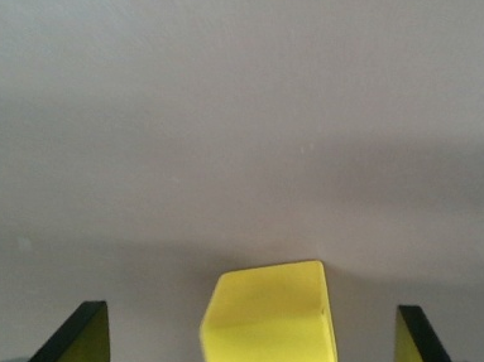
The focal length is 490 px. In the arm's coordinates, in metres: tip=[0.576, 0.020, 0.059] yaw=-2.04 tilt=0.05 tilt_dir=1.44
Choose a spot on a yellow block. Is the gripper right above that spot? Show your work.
Yellow block: pixel (267, 327)
Going straight down, the gripper lands at: (271, 243)
Gap right in the image: about 0.001 m
Gap up in the image: about -0.014 m
Image right, in the arm's axes = (cos(yaw), sin(yaw)) = (cos(-2.04), sin(-2.04)) = (-0.452, -0.892)
Image up, in the arm's axes = (-sin(yaw), cos(yaw)) = (0.892, -0.452)
Move = gap right * image right + gap up * image up = 0.001 * (-0.452, -0.892) + (-0.014) * (0.892, -0.452) = (-0.013, 0.005) m
Target = tip + move = (0.576, 0.020) + (-0.013, 0.005) = (0.563, 0.025) m
Distance to move = sqrt((-0.013)^2 + 0.005^2) = 0.014 m
Lined up (within 0.02 m)? 0.014 < 0.02, so yes
